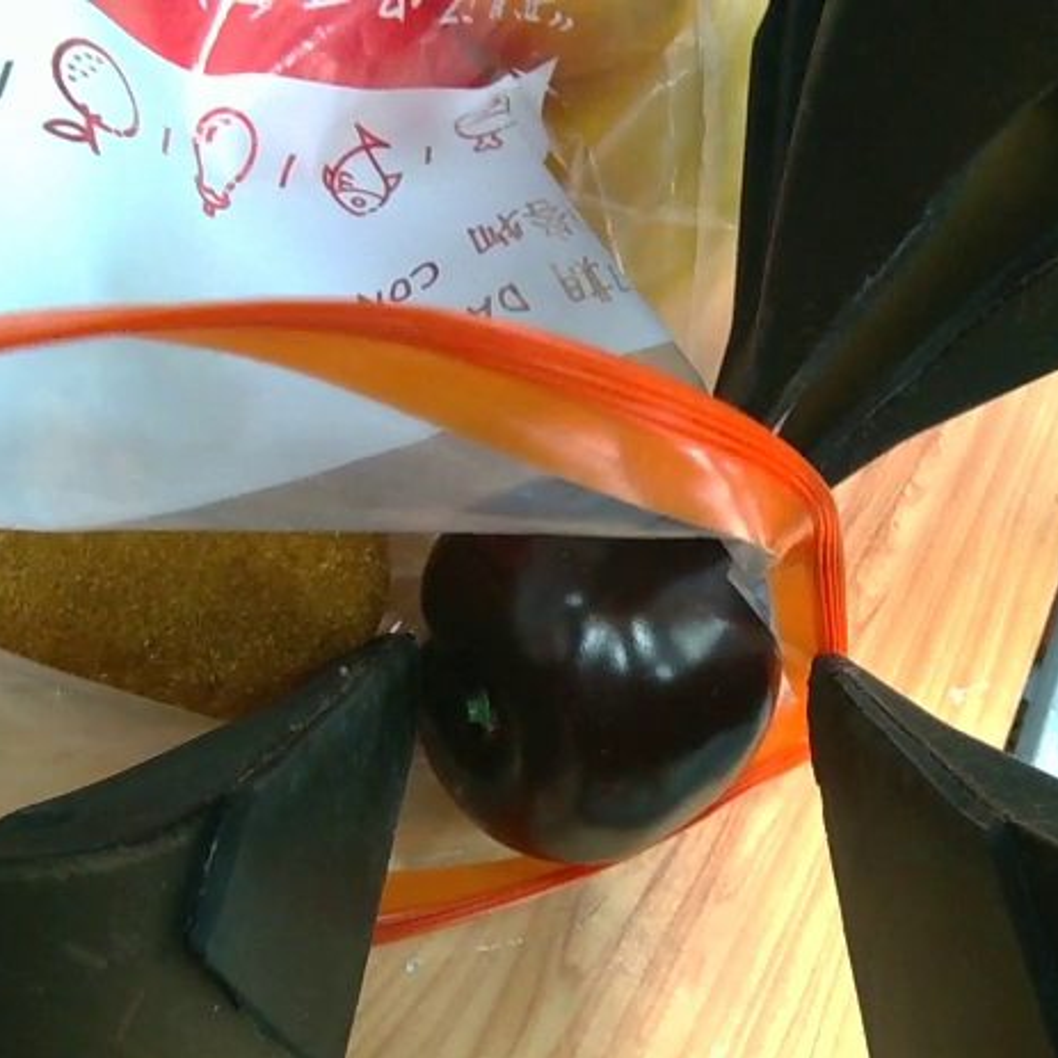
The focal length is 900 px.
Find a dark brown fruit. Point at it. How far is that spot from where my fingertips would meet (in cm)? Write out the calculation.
Where the fingertips would meet: pixel (610, 668), depth ≈ 14.9 cm
Dark brown fruit: pixel (597, 668), depth ≈ 11.9 cm
Forward = object depth − fingertip depth = 11.9 − 14.9 = -3.0 cm
Right of the fingertips ≈ -0.2 cm
Down from the fingertips ≈ -0.4 cm
Distance = √(forward² + right² + down²) = √((-3.0)² + (-0.2)² + (-0.4)²) = 3.0 cm
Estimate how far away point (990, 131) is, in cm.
7.8
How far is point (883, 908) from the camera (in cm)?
10.7
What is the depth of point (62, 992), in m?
0.06
